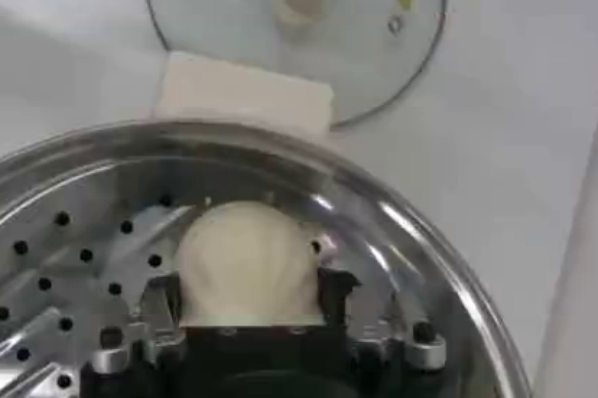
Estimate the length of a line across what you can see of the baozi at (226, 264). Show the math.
Real size ≈ 6.0 cm
Edge pixels: (176, 266), (319, 261)
Size in pixels = √((319 - 176)² + (266 - 261)²) = 143 px
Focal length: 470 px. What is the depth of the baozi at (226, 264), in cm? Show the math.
Depth = focal length × real size / size in pixels = 470 × 6.0 / 143 = 19.7 cm
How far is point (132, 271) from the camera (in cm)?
24.5
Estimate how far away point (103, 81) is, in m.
0.403
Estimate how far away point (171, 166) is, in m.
0.236
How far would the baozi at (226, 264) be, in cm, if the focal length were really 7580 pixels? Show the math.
Depth = focal length × real size / size in pixels = 7580 × 6.0 / 143 = 318.0 cm
